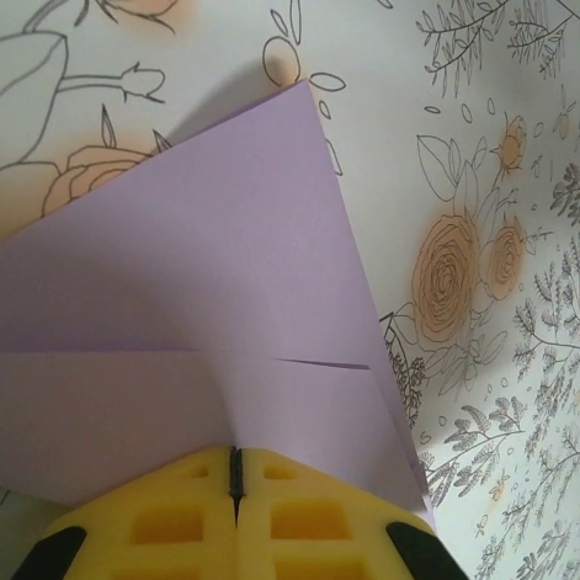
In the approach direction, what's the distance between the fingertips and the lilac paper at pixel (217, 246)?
The lilac paper at pixel (217, 246) is 1.1 centimeters ahead.

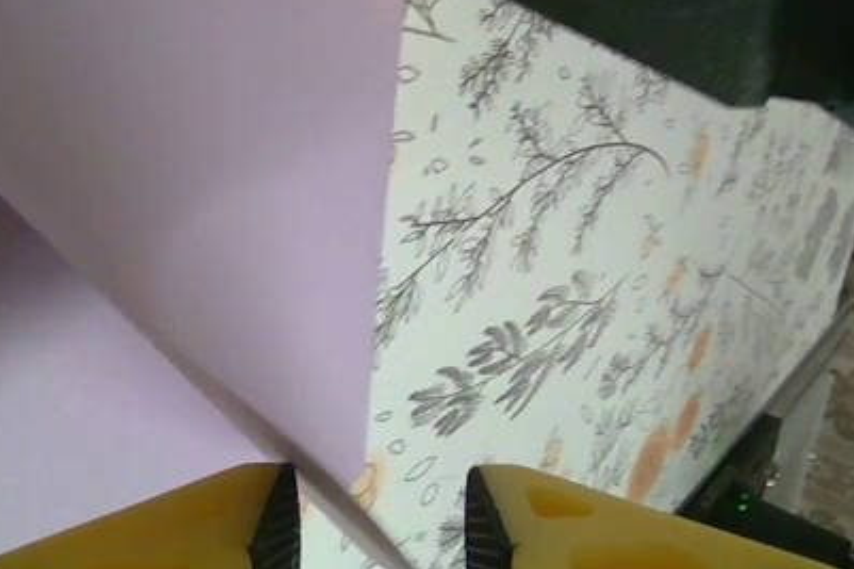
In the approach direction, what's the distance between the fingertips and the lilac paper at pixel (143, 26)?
The lilac paper at pixel (143, 26) is 3.9 centimeters ahead.

